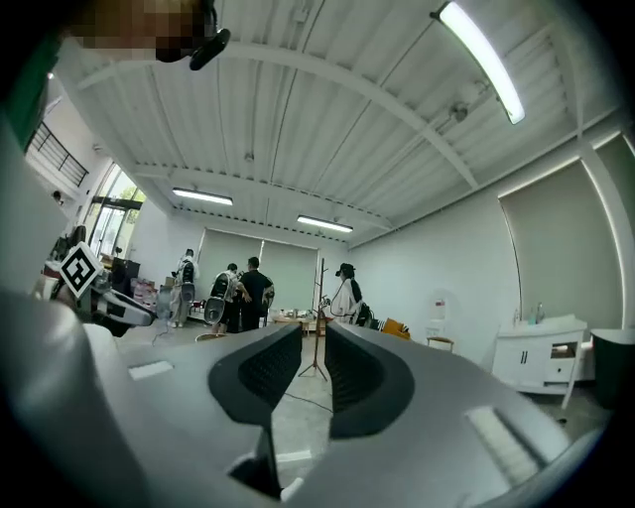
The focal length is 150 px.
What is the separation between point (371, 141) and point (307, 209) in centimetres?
183.9

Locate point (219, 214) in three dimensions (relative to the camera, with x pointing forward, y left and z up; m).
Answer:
(3.529, 2.482, 0.897)

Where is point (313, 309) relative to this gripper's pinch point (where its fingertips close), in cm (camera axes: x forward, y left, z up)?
(400.5, 3.5, -165.8)

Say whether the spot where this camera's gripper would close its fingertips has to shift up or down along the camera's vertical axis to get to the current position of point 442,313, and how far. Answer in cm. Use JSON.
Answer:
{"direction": "down", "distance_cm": 89.1}

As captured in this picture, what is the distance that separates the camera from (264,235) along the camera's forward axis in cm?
402.2

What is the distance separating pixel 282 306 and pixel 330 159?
3.61 m

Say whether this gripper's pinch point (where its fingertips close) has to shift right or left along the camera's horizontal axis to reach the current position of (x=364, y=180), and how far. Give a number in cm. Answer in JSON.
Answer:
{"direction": "right", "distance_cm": 75.3}

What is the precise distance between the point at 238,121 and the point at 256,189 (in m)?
1.09

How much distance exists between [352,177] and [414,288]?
7.280 ft

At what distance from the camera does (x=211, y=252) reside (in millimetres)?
3587

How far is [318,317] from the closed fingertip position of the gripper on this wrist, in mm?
2023

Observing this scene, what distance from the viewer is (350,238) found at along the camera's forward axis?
171.97 inches

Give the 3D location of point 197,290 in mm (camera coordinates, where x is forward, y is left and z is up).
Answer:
(3237, 2991, -1061)

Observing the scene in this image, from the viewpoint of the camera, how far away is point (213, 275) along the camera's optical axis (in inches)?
136.68

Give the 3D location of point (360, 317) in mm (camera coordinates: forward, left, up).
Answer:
(1371, -454, -680)

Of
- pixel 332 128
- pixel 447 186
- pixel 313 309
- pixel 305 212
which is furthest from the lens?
pixel 313 309

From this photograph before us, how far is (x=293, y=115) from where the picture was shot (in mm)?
1232

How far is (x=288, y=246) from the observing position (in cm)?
432.1

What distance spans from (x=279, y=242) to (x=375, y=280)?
8.982ft

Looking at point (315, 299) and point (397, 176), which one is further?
point (315, 299)

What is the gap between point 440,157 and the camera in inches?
54.77

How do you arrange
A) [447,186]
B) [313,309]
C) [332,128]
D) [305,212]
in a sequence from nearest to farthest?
[332,128] → [447,186] → [305,212] → [313,309]

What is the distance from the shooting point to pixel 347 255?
463.9cm

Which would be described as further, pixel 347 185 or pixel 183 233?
pixel 183 233

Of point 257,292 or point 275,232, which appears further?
point 275,232

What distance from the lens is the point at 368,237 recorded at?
3721 mm

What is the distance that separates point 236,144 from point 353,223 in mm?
2793
